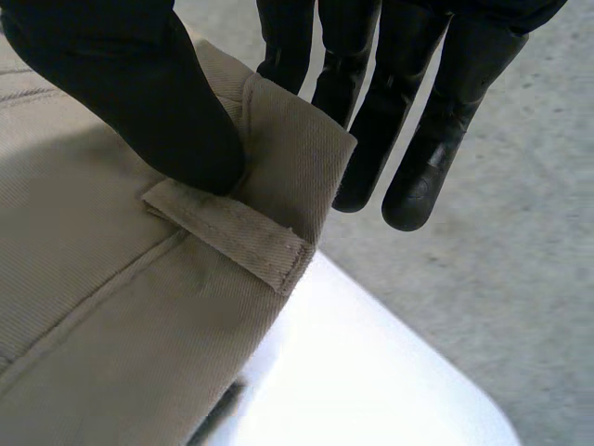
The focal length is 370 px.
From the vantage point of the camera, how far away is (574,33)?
1.527ft

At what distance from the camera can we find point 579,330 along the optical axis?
52.4 centimetres

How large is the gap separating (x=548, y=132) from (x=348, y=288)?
1.142 feet

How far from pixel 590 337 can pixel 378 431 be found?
0.419 meters

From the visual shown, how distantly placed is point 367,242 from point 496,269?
0.630 ft

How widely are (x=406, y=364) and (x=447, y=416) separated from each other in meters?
0.070

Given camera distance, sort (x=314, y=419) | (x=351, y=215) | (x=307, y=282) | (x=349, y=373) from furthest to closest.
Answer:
1. (x=351, y=215)
2. (x=307, y=282)
3. (x=349, y=373)
4. (x=314, y=419)

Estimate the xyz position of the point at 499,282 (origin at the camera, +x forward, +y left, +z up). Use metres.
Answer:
(0.540, -0.306, -0.092)

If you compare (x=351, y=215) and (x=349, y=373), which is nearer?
(x=349, y=373)

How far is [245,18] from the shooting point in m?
0.568

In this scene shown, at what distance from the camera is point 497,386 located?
56.4 centimetres

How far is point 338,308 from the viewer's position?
460 millimetres

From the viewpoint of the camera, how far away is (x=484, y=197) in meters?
0.527

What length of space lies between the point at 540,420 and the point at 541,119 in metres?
0.451

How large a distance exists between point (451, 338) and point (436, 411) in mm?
185

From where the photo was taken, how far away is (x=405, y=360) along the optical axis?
0.467 m

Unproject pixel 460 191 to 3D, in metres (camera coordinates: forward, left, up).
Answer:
(0.533, -0.244, 0.041)

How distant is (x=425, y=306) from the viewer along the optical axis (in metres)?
0.573

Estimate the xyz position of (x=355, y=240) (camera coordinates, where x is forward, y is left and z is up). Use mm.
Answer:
(584, -99, -32)

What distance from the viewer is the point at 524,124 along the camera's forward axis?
1.631 ft

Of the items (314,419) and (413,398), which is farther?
(413,398)

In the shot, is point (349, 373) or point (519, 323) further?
point (519, 323)

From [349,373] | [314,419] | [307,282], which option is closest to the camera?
[314,419]
